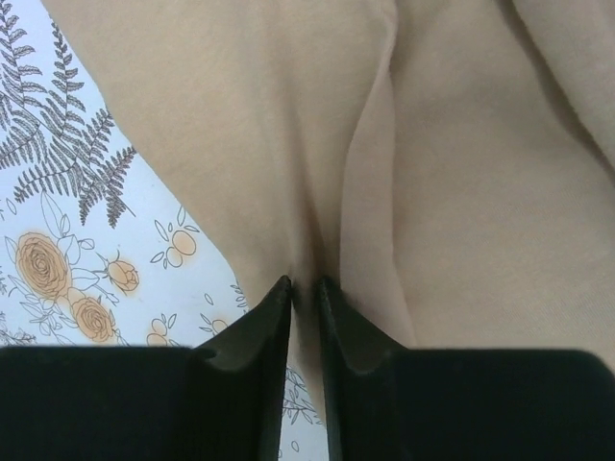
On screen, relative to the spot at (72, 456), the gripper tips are higher.
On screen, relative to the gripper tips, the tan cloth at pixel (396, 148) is higher.
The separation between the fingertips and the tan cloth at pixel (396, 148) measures 6.2 cm.
